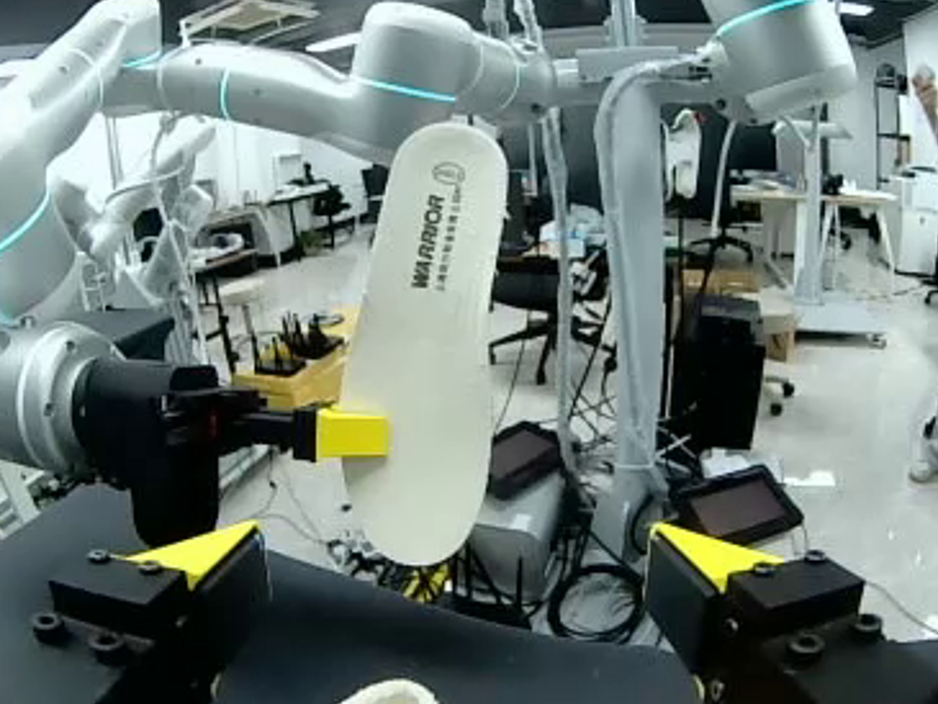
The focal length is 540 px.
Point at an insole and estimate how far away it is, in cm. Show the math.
Position in the image: (417, 360)
Edge pixels: (356, 340), (485, 348)
Apparent size = sqrt((485 - 356)**2 + (348 - 340)**2) = 129 px
Real size ~ 6.9 cm
Distance = focal length * real size / apparent size = 540 * 6.9 / 129 = 28.9 cm
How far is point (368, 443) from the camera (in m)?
0.280
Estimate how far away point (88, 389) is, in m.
0.263
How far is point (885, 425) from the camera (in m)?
1.749
